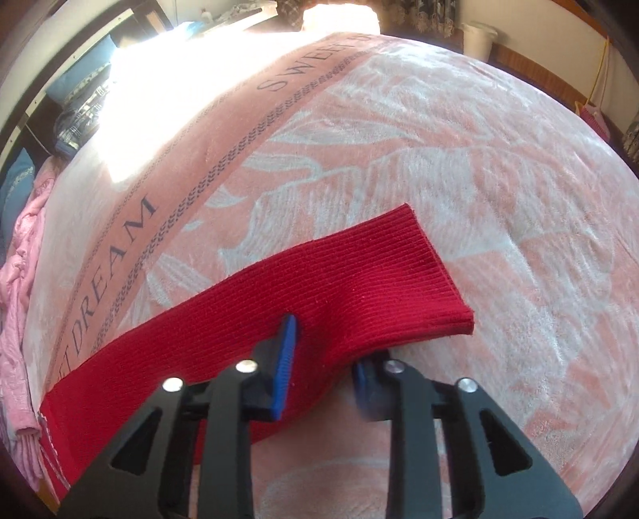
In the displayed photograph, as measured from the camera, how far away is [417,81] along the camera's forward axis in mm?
185

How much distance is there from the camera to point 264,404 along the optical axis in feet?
0.21

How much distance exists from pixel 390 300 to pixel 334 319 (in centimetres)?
2.6

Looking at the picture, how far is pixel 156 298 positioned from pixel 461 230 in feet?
0.69

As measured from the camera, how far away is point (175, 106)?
28.3cm

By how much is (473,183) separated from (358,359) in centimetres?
13.2

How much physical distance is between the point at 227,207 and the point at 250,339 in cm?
9.7

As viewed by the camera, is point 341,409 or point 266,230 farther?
point 266,230

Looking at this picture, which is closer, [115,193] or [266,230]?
[266,230]

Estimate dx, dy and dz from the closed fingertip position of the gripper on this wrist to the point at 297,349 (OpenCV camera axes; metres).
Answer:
(-0.012, 0.005, -0.017)

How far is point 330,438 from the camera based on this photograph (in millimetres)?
98

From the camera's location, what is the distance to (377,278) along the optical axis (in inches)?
4.44

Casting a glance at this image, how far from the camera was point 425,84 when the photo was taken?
181 mm

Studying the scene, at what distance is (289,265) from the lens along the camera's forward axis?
12.8 centimetres

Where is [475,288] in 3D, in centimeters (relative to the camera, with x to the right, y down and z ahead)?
(8.2, 1.4, 11.0)

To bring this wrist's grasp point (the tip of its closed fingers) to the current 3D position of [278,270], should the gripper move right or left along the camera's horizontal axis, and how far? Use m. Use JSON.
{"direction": "left", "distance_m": 0.024}

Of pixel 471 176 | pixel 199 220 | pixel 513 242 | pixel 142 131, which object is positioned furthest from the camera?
pixel 142 131

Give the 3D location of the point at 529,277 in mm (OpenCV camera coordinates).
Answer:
(121, 9, 104)

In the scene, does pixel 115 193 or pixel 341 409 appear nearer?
pixel 341 409

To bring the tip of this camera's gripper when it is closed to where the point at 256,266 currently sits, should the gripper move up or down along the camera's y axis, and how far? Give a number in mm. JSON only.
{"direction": "up", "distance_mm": 34}

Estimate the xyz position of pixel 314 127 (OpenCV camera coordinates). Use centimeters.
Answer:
(-0.5, -11.0, 17.9)

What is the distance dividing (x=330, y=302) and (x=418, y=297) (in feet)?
0.14

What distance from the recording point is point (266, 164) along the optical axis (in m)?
0.17

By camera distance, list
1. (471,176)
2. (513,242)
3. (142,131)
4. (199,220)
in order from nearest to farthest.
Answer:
(513,242), (471,176), (199,220), (142,131)

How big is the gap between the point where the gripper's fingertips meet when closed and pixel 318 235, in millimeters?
53

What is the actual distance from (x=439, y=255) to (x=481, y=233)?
0.108 feet

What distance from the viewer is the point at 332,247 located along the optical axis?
0.418 ft
